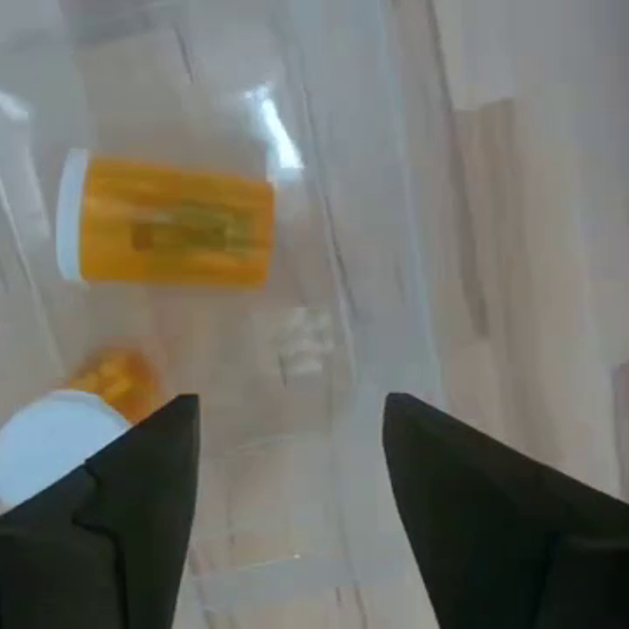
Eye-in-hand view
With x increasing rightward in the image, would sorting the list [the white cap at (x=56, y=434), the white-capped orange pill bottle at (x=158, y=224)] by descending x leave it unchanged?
No
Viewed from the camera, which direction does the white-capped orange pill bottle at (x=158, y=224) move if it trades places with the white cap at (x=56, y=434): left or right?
Left
